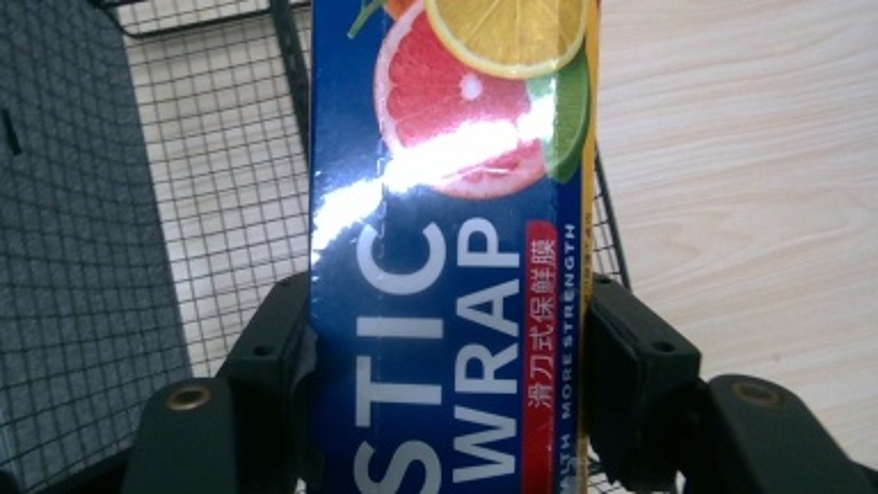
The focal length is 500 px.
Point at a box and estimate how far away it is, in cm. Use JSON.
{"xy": [447, 284], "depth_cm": 8.1}
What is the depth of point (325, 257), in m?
0.082
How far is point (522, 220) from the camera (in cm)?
8.0
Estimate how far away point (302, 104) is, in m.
0.356
